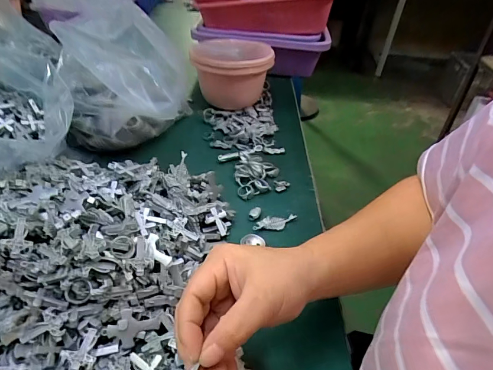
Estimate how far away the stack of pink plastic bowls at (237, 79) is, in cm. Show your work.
Edges: (190, 58), (275, 58)
Real size ≈ 15.6 cm
Apparent size = 275 − 190 = 85 px
Focal length ≈ 350 px
Depth = focal length × real size / apparent size = 350 × 15.6 / 85 = 64.2 cm
